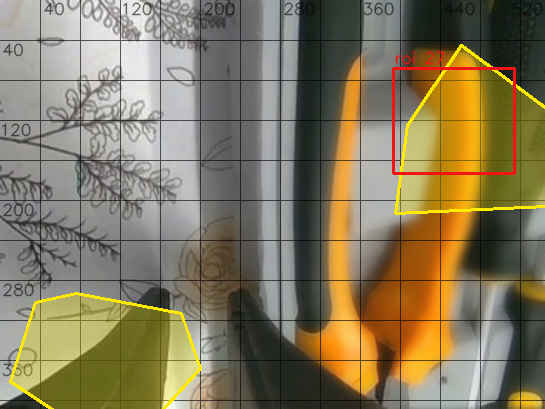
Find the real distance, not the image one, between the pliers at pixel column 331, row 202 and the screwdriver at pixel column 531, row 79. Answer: 5.9 cm
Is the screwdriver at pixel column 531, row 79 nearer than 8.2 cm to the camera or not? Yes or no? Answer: No
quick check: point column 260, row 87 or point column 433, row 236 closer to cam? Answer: Point column 260, row 87
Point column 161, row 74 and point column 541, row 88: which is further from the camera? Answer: Point column 541, row 88
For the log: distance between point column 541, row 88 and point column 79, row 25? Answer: 10.8 cm
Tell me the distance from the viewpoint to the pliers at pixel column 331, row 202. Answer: 13.4 cm
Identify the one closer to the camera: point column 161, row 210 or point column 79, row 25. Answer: Point column 79, row 25
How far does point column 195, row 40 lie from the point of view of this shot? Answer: 13.1 cm
